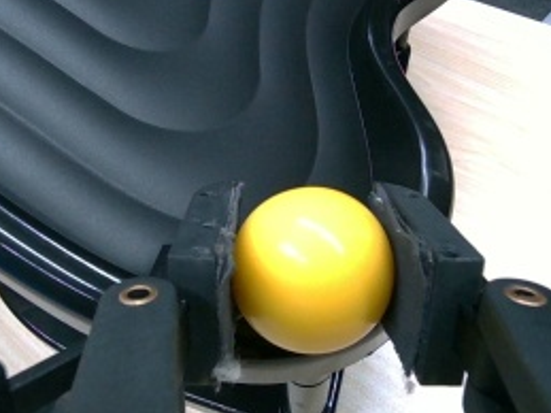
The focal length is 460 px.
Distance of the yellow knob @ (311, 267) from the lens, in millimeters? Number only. 83
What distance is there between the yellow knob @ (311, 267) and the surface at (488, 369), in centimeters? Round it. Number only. 3
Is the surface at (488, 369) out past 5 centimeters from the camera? yep
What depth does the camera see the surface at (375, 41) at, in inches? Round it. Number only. 7
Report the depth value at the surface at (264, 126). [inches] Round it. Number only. 6
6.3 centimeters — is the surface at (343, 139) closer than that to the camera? nope
